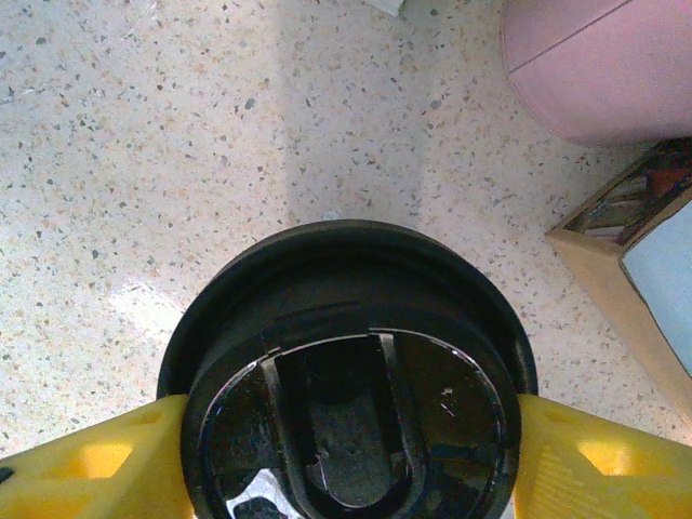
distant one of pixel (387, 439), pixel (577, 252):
Pixel (577, 252).
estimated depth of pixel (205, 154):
7.8 inches.
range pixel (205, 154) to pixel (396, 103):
3.6 inches.
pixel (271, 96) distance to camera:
7.6 inches.
